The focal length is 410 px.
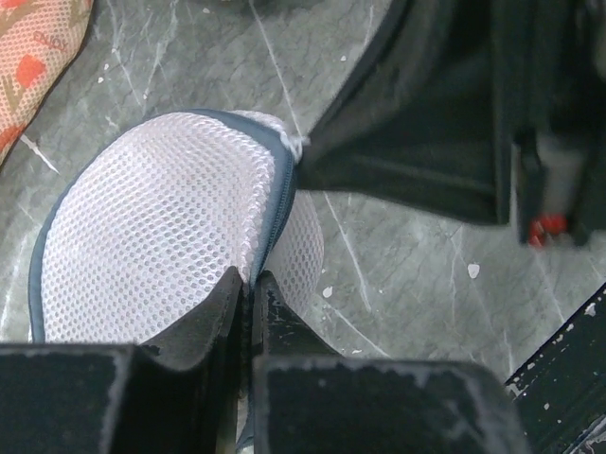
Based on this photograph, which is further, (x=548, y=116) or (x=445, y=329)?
(x=445, y=329)

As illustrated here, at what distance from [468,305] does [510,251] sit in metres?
0.051

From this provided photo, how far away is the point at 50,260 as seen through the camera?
0.600 feet

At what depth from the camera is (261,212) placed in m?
0.146

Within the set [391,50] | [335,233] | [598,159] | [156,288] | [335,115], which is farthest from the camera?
[335,233]

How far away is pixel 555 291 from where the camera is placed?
0.308m

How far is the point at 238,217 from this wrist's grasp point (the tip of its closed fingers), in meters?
0.024

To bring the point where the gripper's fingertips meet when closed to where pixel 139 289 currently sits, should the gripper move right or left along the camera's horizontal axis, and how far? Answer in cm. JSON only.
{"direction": "left", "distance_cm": 5.0}

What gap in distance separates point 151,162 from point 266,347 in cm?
12.7

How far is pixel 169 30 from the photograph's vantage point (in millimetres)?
295

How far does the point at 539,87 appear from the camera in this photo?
0.261 ft

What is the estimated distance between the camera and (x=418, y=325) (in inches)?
11.73

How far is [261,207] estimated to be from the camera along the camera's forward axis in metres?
0.147

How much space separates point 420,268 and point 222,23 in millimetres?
232

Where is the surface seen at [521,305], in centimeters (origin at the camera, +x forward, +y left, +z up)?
(30.5, -15.6, -5.7)

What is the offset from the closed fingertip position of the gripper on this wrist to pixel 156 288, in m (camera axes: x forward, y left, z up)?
(0.016, 0.042, -0.007)

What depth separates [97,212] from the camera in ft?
0.589

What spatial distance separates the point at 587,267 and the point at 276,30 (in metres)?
0.286

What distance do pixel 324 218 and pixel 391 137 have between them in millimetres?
174

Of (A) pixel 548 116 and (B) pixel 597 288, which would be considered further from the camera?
(B) pixel 597 288

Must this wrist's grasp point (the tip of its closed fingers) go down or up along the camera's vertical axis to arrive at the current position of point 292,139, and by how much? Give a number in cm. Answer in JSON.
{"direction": "up", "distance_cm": 5.2}

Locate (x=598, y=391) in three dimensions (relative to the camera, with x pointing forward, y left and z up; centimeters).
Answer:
(30.3, -20.8, -11.6)

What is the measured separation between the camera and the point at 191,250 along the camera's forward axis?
0.163 m

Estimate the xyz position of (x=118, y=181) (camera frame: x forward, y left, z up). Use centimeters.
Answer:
(18.0, 8.4, 2.1)

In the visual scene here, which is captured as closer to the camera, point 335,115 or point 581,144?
point 581,144

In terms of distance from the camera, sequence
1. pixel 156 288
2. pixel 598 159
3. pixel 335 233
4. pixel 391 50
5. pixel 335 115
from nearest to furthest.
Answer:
pixel 598 159
pixel 391 50
pixel 335 115
pixel 156 288
pixel 335 233

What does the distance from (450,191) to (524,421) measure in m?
0.246
